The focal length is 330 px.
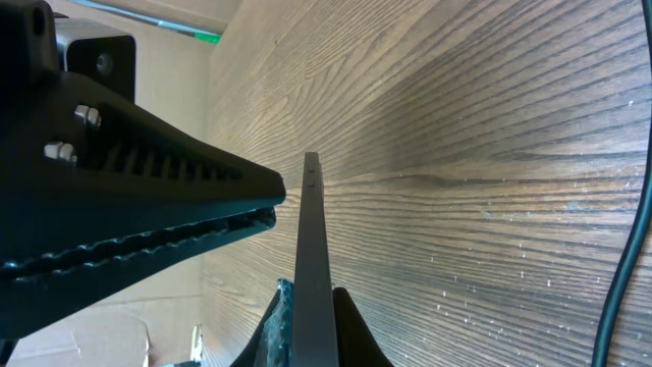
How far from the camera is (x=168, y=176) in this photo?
9.6 cm

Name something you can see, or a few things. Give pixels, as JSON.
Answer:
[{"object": "phone", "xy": [310, 220]}]

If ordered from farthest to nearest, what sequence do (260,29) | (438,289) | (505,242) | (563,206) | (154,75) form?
(154,75) → (260,29) → (438,289) → (505,242) → (563,206)

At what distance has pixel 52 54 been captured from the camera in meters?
0.094

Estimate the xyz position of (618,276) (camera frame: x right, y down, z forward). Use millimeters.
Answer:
(125, 40, 138)

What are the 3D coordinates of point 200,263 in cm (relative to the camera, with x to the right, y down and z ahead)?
(-30.1, 20.0, 80.9)

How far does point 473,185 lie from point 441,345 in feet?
0.347

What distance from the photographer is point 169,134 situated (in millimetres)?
105

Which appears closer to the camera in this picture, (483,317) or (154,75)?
(483,317)

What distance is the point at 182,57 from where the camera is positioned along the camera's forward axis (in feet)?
2.707

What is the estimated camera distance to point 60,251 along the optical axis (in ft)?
0.262

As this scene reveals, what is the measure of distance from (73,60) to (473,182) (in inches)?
8.16

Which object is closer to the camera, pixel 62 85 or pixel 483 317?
pixel 62 85

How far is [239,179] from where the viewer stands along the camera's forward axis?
4.28 inches

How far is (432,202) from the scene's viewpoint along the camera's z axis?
22.5 cm

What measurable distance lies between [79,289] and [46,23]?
75 mm

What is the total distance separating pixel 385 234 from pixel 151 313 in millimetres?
718

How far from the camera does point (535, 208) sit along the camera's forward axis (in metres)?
0.169
